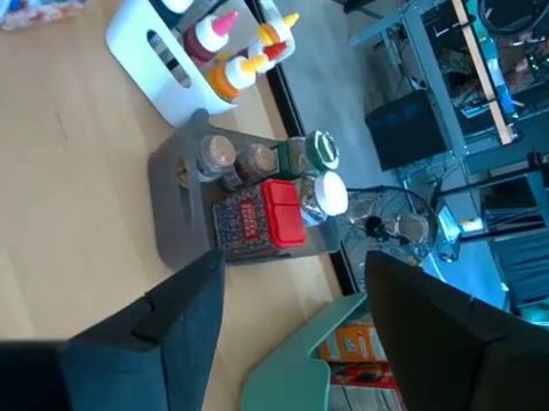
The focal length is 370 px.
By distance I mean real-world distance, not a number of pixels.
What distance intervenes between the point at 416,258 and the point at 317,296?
1.330 m

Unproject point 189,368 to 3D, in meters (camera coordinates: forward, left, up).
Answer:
(0.071, 0.017, -0.032)

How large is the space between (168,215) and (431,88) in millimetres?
2926

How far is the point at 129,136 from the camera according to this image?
0.349 meters

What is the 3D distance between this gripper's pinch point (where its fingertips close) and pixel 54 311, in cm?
23.6

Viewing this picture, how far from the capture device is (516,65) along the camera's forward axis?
9.528 feet

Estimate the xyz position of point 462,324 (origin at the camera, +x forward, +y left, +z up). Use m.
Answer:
(0.065, -0.033, -0.021)

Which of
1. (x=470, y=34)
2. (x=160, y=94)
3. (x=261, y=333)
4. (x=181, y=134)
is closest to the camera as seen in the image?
(x=181, y=134)

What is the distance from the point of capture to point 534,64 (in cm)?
296.0

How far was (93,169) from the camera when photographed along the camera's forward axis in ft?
1.030

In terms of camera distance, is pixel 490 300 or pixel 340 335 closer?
pixel 340 335

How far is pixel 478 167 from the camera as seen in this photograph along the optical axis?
3618 millimetres

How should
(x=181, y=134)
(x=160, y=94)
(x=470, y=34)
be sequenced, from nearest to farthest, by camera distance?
(x=181, y=134), (x=160, y=94), (x=470, y=34)

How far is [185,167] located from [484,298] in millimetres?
4403

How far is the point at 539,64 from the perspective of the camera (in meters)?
3.029

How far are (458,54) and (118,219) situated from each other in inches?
135.24

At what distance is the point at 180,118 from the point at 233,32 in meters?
0.191

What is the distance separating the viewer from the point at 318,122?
2.323 m

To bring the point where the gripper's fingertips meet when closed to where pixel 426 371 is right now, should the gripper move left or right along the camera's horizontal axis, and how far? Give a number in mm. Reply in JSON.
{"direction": "right", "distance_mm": 23}

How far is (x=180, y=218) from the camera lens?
0.319 meters

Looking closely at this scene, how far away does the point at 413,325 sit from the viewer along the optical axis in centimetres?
8.0

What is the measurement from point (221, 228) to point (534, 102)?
3.816 metres

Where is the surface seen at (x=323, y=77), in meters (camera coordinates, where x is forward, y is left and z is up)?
(2.522, -0.329, 0.874)

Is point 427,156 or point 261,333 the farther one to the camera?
point 427,156

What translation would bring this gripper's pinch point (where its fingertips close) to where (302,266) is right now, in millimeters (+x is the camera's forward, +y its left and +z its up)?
(387, -30, -64)

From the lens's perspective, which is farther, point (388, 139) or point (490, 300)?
point (490, 300)

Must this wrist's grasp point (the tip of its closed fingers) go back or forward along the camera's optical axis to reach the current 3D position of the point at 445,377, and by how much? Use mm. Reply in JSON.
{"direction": "back", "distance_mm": 40}
